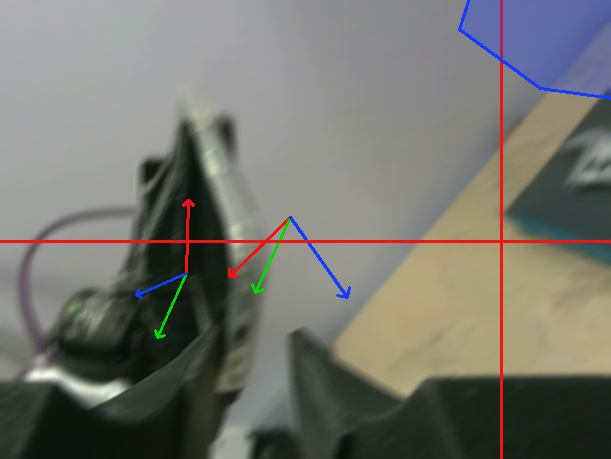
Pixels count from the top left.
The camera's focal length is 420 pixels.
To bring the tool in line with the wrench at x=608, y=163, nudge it right.
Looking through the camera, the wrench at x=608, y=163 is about 39.5cm away.
